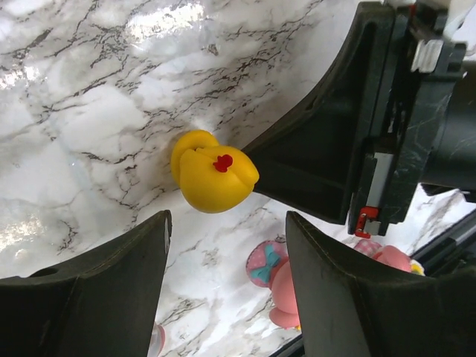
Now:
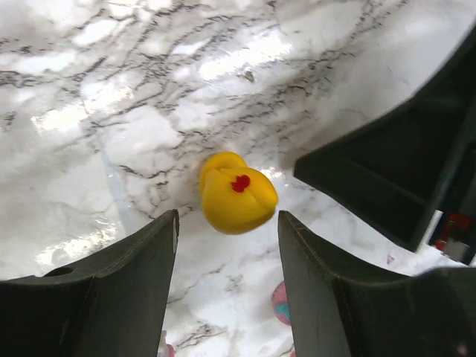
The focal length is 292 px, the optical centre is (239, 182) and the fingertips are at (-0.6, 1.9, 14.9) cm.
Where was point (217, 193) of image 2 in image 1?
[198, 174]
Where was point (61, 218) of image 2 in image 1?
[20, 215]
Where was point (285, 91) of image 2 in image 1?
[249, 64]
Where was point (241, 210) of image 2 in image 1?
[224, 190]
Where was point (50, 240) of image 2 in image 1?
[10, 240]
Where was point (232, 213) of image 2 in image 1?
[215, 194]
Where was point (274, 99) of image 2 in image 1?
[239, 72]
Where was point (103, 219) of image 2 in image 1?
[69, 211]
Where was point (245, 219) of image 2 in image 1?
[227, 198]
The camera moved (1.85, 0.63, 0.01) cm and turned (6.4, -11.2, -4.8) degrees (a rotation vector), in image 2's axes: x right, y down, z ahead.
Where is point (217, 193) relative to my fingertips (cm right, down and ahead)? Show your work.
Match in image 1: (198, 174)
Lens distortion: small
With the camera's turn undone = (198, 174) rotated by (-6.4, 11.2, 4.8) degrees = (255, 206)
Parallax in x = 255 − 217 = 38 px
Pixels from centre = 255 − 239 = 16 px
Depth = (focal length × move right − pixels from centre × move ahead) / parallax = (292 × 1.85 − 16 × 0.01) / 38 = (540.2 − 0.16) / 38 = 540.04 / 38 = 14.2 cm
Right of the camera = (x − centre x) × depth / focal length = (217 − 239) × 14.2 / 292 = -1.1 cm
Down from the camera = (y − centre y) × depth / focal length = (193 − 182) × 14.2 / 292 = 0.5 cm
Offset = (right, down, depth) − fingertips = (-1.1, 0.5, 14.2) − (-0.6, 1.9, 14.9) = (-0.5, -1.4, -0.7) cm
Would closing now pinch that exact spot? maybe
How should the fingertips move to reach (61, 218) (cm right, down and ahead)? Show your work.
Match in image 1: (20, 215)
Lens distortion: small
With the camera's turn undone = (20, 215) rotated by (-6.4, 11.2, 4.8) degrees = (93, 228)
Parallax in x = 93 − 61 = 32 px
Pixels from centre = 93 − 239 = -146 px
Depth = (focal length × move right − pixels from centre × move ahead) / parallax = (292 × 1.85 − (-146) × 0.01) / 32 = (540.2 − (-1.46)) / 32 = 541.66 / 32 = 16.9 cm
Right of the camera ≈ -10.5 cm
Down from the camera ≈ 2.1 cm
Offset = (right, down, depth) − fingertips = (-10.5, 2.1, 16.9) − (-0.6, 1.9, 14.9) = (-9.9, 0.2, 2.0) cm
Would closing now pinch that exact spot? no
